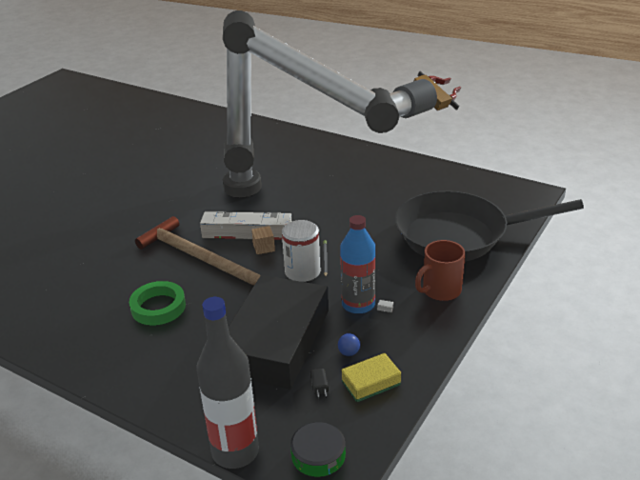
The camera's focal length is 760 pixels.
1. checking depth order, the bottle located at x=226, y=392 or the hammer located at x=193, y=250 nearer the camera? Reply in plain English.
In the comparison between the bottle located at x=226, y=392 and the hammer located at x=193, y=250, the closer to the camera is the bottle.
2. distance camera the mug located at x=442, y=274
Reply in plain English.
The camera's distance to the mug located at x=442, y=274 comes out to 1.46 m.
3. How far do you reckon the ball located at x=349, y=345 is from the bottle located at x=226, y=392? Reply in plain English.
From the ball located at x=349, y=345 to the bottle located at x=226, y=392 it is 0.33 m.
